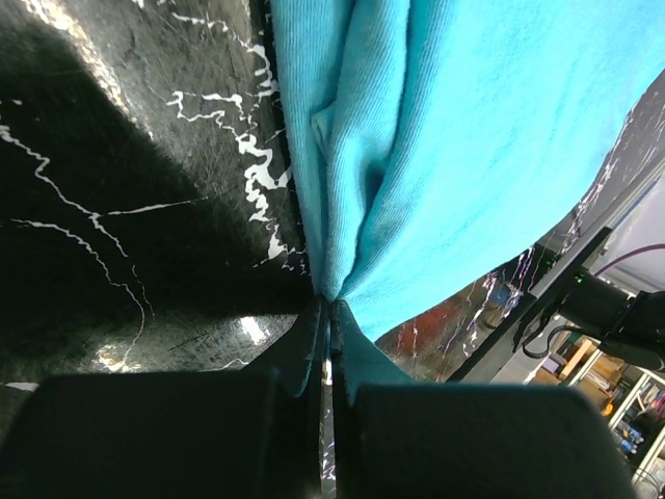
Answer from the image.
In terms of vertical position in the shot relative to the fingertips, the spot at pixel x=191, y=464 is further down.
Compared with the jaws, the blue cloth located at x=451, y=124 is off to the right.
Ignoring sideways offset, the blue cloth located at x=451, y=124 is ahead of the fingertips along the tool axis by 1.6 cm.
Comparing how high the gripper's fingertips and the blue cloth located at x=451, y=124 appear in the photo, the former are lower.
